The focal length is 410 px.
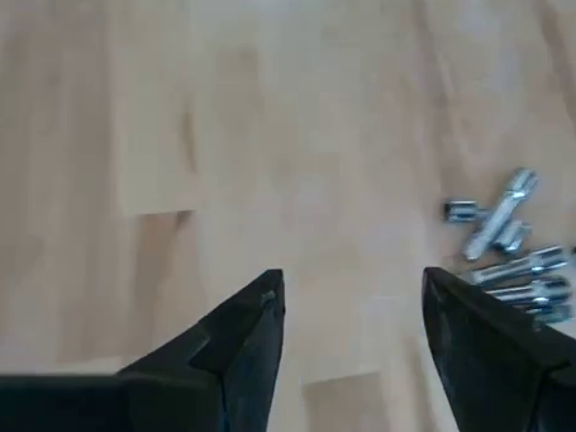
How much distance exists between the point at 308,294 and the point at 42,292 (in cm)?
13.8

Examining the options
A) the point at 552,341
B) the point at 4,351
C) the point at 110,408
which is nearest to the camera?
the point at 110,408

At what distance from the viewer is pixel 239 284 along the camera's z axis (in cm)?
22.8

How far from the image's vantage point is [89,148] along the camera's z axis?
239mm

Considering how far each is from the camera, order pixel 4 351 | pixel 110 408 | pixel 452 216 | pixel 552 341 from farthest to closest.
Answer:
pixel 452 216 > pixel 4 351 > pixel 552 341 > pixel 110 408

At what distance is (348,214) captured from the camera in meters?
0.245

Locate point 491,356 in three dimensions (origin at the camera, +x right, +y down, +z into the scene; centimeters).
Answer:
(3.8, 2.6, 7.3)

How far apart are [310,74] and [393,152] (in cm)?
7.4

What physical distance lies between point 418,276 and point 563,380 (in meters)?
0.190

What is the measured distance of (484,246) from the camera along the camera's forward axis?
9.46 inches

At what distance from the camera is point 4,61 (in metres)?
0.247

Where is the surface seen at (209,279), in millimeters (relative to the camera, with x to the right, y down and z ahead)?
(-42, 35, 227)

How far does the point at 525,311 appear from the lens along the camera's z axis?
0.232 metres

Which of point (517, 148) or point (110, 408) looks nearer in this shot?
point (110, 408)

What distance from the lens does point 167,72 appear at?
25.6 cm

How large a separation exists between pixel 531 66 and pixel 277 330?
0.986 ft

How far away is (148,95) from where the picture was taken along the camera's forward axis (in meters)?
0.251

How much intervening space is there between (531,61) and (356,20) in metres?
0.134

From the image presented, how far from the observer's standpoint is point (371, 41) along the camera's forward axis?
0.913 feet

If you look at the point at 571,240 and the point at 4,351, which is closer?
the point at 4,351

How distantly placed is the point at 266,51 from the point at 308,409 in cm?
21.7

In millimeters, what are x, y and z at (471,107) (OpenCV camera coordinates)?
(127, -75, 274)
